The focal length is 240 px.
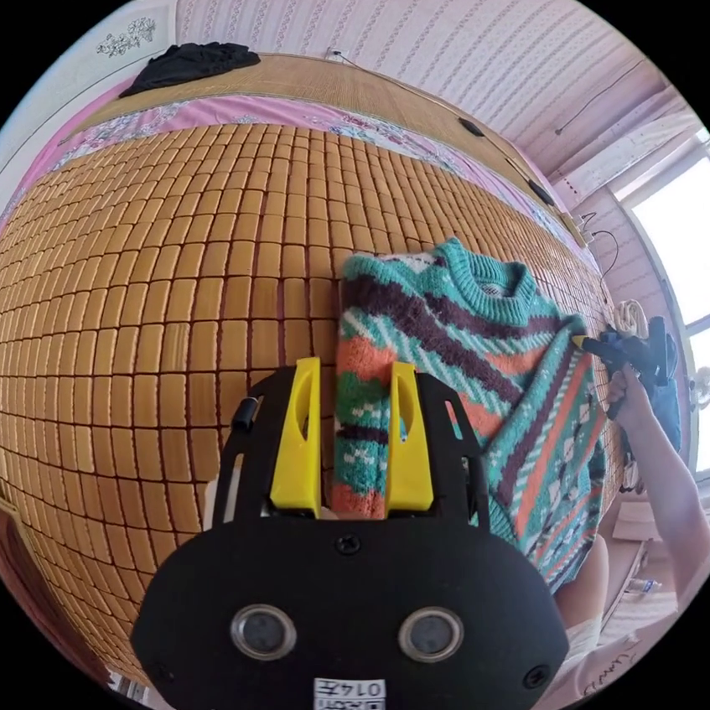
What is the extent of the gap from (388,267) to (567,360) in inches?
13.36

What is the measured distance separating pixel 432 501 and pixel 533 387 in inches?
9.83

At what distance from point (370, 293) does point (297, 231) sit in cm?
10.3

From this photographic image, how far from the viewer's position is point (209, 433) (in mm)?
131

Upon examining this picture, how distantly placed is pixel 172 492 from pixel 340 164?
0.381m

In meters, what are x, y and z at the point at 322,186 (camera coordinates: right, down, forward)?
(-0.037, -0.188, 0.224)

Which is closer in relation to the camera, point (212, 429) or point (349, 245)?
point (212, 429)

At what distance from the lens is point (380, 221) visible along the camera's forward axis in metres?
0.235

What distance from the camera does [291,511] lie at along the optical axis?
0.060 meters

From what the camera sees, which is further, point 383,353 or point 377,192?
point 377,192

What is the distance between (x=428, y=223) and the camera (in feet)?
0.879

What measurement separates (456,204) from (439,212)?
0.070m

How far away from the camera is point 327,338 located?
0.175 metres

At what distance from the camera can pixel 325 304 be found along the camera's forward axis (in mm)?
183

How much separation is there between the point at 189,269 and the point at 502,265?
1.201ft

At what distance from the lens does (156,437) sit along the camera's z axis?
0.384 feet

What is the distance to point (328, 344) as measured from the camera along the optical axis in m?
0.174

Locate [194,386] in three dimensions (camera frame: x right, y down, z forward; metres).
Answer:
(-0.107, 0.020, 0.135)

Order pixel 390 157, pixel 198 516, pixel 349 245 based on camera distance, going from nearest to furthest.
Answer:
pixel 198 516
pixel 349 245
pixel 390 157

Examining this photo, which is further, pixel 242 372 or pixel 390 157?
pixel 390 157

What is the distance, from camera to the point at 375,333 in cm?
15.0

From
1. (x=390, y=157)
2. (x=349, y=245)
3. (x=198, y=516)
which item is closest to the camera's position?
(x=198, y=516)

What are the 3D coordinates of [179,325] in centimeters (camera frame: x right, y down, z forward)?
(-12.5, -2.1, 14.1)
